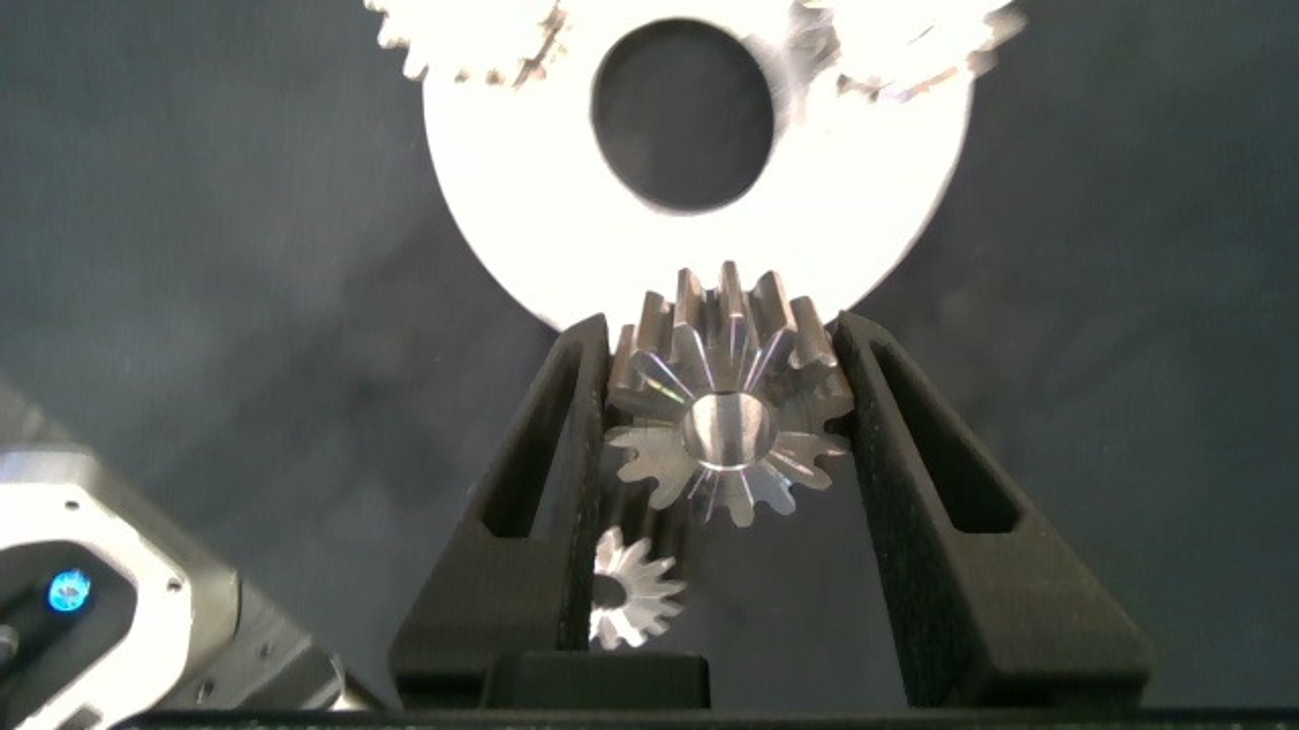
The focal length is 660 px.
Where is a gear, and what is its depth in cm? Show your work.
Pixel: (727, 382)
Edges: (614, 368), (836, 415)
Span in pixels = sqrt((836 - 614)^2 + (415 - 368)^2) = 227 px
True span: about 3.6 cm
Distance = focal length * true span / span in pixels = 660 * 3.6 / 227 = 10.5 cm
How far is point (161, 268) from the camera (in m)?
0.214
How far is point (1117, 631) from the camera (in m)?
0.064
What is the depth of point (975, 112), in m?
0.168
